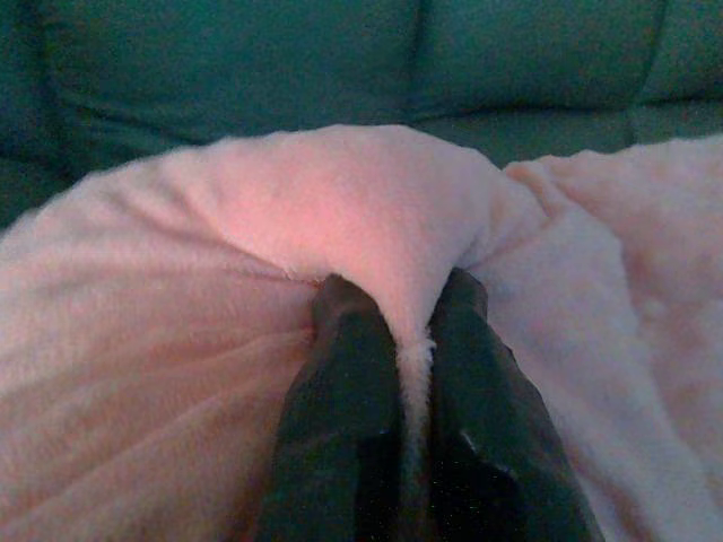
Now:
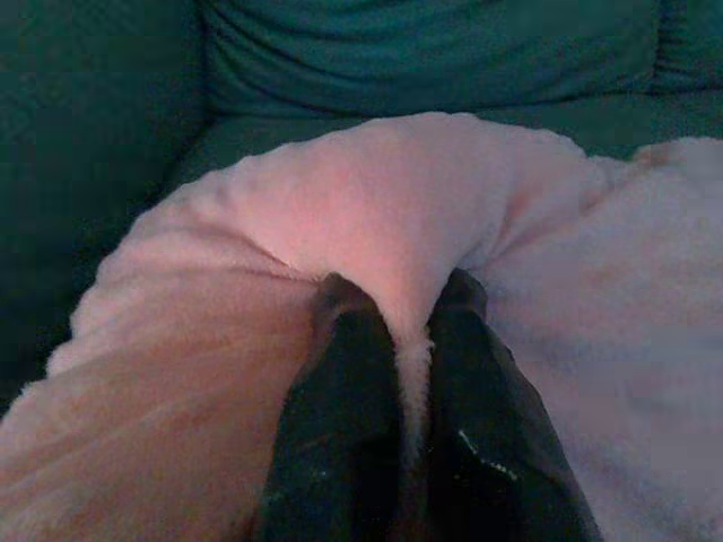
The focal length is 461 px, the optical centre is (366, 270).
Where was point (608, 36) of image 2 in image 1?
hidden
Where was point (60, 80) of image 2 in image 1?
out of view
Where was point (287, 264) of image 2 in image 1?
moved
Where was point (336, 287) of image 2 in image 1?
on the gripper
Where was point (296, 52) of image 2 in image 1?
hidden
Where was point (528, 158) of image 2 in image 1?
hidden
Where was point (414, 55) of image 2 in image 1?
hidden
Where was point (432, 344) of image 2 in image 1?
on the gripper
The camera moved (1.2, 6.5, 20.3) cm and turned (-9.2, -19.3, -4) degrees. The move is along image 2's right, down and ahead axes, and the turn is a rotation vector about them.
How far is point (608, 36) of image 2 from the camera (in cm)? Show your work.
Same point in image 1: hidden, so can't triangulate
Depth: about 46.5 cm
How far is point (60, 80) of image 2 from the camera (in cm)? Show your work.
Same point in image 1: out of view, so can't triangulate
Depth: about 26.5 cm
